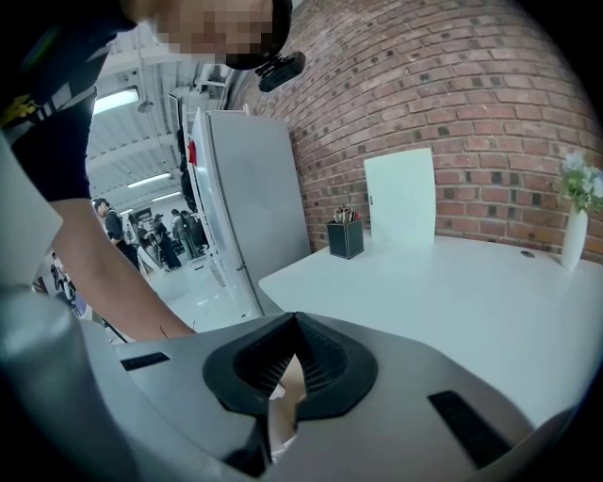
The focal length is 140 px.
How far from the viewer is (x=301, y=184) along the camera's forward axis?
979mm

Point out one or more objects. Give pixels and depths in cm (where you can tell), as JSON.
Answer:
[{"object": "vase", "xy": [576, 226]}, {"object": "black pen holder", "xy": [346, 237], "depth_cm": 42.5}]

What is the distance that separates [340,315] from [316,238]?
2.695 ft

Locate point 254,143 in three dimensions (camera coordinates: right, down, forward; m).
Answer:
(-0.253, -0.553, 0.669)

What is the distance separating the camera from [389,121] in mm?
434

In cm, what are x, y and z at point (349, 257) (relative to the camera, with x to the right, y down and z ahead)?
(15.5, 4.3, 44.5)

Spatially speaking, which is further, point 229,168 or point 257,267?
point 257,267

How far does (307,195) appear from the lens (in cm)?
97.4

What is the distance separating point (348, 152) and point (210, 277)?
2.637m

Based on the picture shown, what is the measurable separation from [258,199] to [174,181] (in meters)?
4.542

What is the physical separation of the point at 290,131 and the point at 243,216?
71.1cm

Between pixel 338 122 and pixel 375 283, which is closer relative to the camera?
pixel 375 283

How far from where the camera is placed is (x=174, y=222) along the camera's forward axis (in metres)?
3.119

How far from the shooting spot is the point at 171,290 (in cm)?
206.0

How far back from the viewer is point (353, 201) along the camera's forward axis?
0.727 metres

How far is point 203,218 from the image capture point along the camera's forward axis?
3.257ft

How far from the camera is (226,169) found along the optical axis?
1.979 feet

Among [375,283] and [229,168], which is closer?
[375,283]
